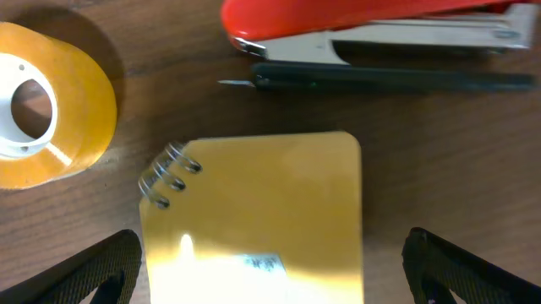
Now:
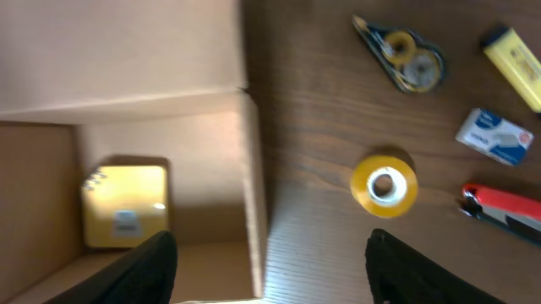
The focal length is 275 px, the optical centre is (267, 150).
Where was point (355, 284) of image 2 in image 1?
out of view
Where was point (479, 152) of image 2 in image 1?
out of view
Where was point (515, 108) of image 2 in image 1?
out of view
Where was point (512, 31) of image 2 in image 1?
out of view
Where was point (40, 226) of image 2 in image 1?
out of view
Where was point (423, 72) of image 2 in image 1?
out of view
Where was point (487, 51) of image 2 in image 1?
out of view
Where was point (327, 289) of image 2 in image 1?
out of view
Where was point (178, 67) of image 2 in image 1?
out of view
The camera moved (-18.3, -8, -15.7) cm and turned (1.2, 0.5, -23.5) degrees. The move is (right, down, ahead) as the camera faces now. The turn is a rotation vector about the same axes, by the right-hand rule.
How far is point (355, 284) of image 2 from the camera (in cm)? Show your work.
In image 1: out of view, so can't triangulate
Estimated depth ~ 27.3 cm
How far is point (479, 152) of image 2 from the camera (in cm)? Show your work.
In image 1: out of view, so can't triangulate
Estimated depth ~ 25.9 cm
